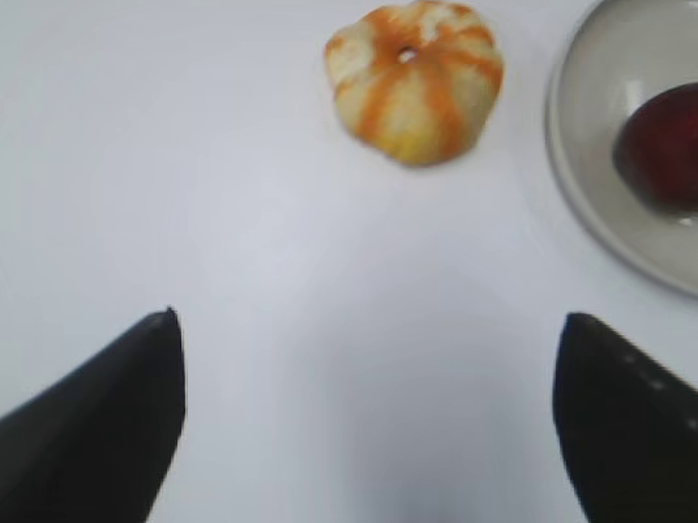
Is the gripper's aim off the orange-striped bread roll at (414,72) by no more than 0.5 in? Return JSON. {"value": false}
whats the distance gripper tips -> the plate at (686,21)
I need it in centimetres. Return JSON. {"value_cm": 37.1}
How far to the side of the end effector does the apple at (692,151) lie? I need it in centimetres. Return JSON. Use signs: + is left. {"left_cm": -16.3}
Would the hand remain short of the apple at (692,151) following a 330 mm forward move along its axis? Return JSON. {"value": false}
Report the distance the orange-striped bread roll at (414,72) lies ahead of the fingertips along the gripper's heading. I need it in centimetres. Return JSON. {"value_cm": 24.9}
